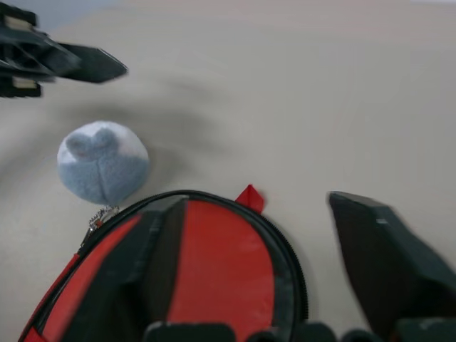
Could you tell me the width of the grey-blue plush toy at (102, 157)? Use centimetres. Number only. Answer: 7.2
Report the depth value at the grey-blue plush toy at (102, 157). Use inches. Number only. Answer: 8.9
